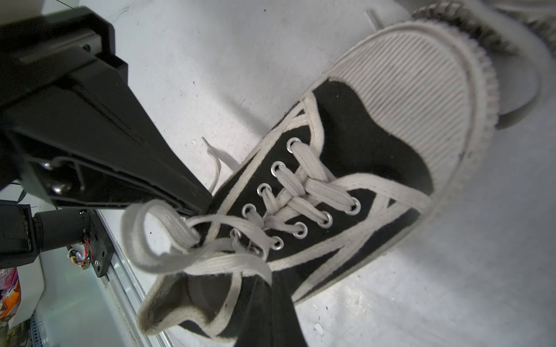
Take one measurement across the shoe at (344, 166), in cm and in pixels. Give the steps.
Real size ≈ 22.3 cm
Endpoints: (138, 314), (490, 63)
Apparent size = sqrt((490 - 138)^2 + (314 - 63)^2) = 432 px
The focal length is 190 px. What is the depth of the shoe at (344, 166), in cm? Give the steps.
Depth = focal length * real size / apparent size = 190 * 22.3 / 432 = 9.8 cm
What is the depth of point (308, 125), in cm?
10.8
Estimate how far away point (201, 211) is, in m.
0.110
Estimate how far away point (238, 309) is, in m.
0.113
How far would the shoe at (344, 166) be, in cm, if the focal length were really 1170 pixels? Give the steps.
Depth = focal length * real size / apparent size = 1170 * 22.3 / 432 = 60.4 cm
